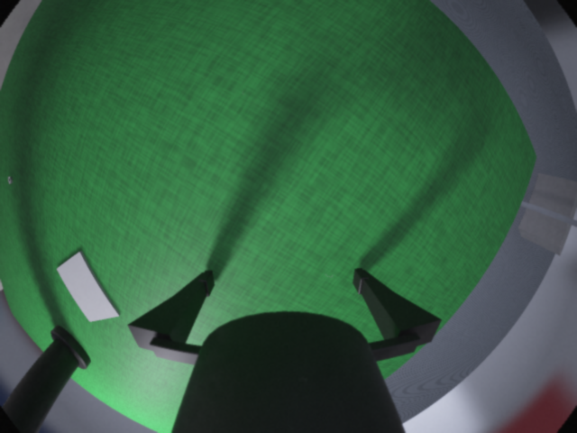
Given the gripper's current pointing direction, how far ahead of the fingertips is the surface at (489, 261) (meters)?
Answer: Roughly 0.006 m
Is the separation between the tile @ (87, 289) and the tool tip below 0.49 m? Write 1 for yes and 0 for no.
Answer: 1
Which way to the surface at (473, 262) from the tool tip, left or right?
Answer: Right
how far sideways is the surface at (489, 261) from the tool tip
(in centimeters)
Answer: Right: 23.3 cm
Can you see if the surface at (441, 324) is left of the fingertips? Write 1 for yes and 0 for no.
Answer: 0
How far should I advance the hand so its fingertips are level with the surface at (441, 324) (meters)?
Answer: Roughly 0.007 m
